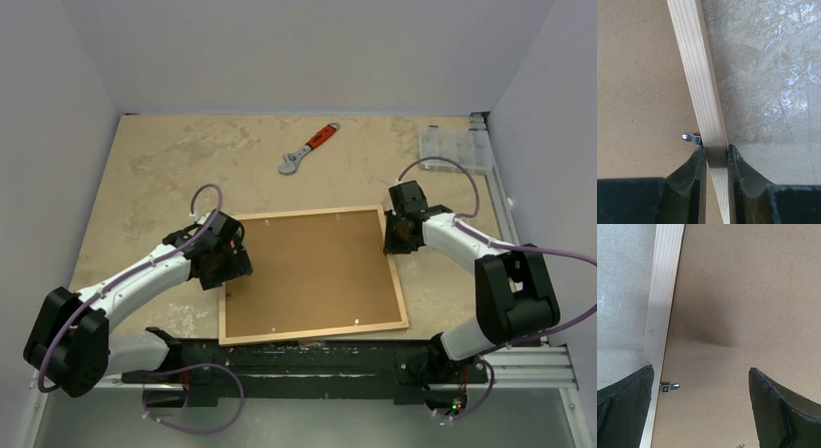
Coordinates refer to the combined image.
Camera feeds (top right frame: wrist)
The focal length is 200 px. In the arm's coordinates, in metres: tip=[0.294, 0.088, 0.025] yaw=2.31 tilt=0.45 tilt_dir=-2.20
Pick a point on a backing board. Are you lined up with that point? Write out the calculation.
Backing board: at (598, 84)
Going straight down, the gripper lands at: (719, 142)
Gap right in the picture: about -0.088 m
Gap up in the picture: about 0.045 m
Picture right, in the arm's axes = (cos(yaw), sin(yaw)) = (cos(2.31), sin(2.31)) = (-0.674, 0.739)
Picture up, in the arm's axes = (-sin(yaw), cos(yaw)) = (-0.739, -0.674)
Move = gap right * picture right + gap up * picture up = -0.088 * (-0.674, 0.739) + 0.045 * (-0.739, -0.674) = (0.026, -0.095) m
Target = tip + move = (0.294, 0.088) + (0.026, -0.095) = (0.320, -0.007) m
Distance to move = sqrt(0.026^2 + (-0.095)^2) = 0.098 m
Lined up (within 0.02 m)? 0.098 >= 0.02, so no
